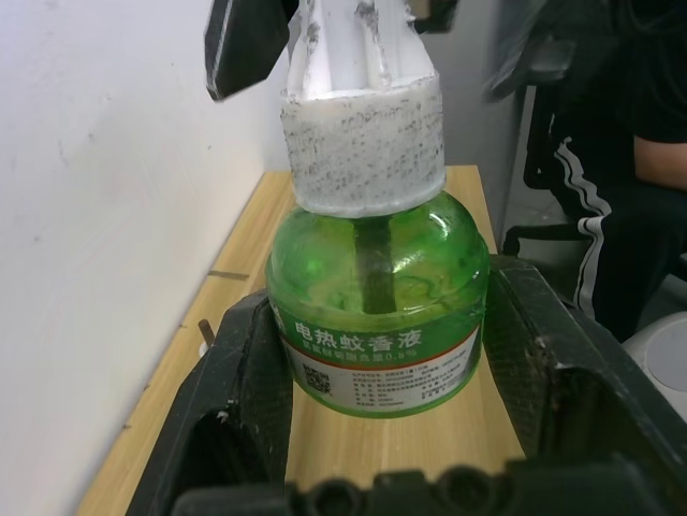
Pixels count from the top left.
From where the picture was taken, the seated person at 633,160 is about 31 inches away.
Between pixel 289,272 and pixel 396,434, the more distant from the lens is pixel 396,434.
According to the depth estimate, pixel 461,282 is 3 inches from the camera.
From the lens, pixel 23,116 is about 9 inches away.
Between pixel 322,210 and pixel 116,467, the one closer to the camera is pixel 322,210.
